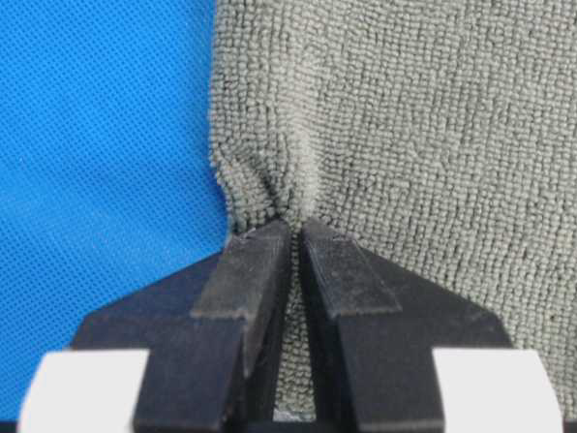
**Which is farther away in this picture, point (345,319) or point (375,106)?
(A) point (375,106)
(B) point (345,319)**
A

**Work out how far point (550,294) is from the camera's viewpoint.
(A) 15.3 centimetres
(B) 8.6 centimetres**
A

**how far away is point (411,200) from the camera in this shot
(A) 3.4 centimetres
(B) 15.4 centimetres
(C) 1.6 centimetres
(D) 7.3 centimetres**
B

**how far away is point (257,164) from the camera in this shot
(A) 14.8 centimetres
(B) 4.3 centimetres
(C) 2.3 centimetres
(D) 8.0 centimetres**
A

